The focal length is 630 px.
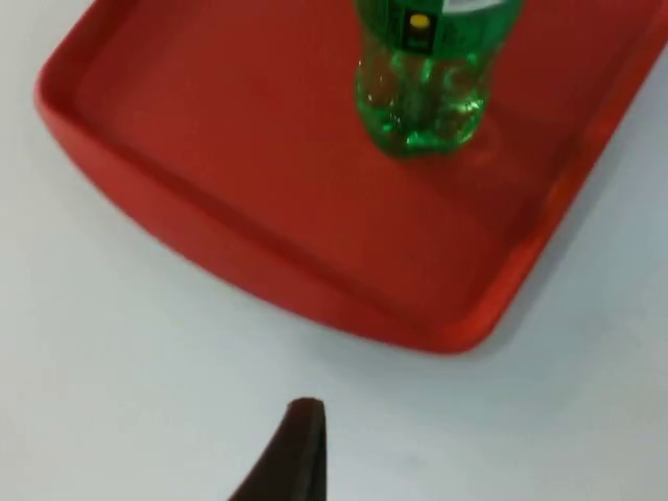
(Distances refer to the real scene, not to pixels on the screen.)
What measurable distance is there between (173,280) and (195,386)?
54 mm

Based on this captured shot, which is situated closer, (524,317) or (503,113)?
(524,317)

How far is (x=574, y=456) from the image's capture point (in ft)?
0.93

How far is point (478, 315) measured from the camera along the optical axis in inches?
11.43

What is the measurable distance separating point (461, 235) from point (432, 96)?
73mm

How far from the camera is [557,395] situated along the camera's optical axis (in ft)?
0.96

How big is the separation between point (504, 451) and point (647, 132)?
17.5 cm

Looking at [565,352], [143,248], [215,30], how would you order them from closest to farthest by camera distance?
[565,352] < [143,248] < [215,30]

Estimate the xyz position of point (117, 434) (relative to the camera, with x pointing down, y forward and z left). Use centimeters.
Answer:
(7.6, 29.5, 9.9)

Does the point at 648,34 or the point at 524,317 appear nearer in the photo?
the point at 524,317

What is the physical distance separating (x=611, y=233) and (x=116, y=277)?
0.24 meters

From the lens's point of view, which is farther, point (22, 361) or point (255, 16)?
point (255, 16)

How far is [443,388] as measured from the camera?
29.4 centimetres

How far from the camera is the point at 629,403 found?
0.29 m

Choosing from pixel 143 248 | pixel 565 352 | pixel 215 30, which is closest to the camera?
pixel 565 352

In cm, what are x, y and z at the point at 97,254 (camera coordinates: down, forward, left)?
(-0.7, 31.8, 11.7)

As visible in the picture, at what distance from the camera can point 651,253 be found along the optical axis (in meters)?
0.31

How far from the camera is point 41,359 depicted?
1.002 feet

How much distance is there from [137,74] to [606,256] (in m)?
0.26

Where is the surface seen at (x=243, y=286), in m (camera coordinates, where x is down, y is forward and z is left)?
(0.009, 0.310, 0.043)

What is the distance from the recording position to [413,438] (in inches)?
11.38

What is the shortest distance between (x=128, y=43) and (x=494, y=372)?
0.26m

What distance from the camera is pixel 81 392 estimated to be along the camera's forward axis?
0.30m
